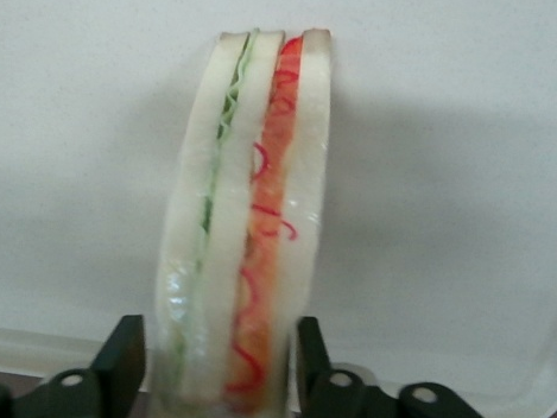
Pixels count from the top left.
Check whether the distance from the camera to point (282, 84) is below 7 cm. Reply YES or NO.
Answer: NO
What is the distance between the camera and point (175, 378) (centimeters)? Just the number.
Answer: 14.3
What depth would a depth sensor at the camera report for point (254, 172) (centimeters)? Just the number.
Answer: 14.2
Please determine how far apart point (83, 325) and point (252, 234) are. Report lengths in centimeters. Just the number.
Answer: 14.5
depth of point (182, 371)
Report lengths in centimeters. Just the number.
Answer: 14.1
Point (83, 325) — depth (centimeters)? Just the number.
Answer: 23.5
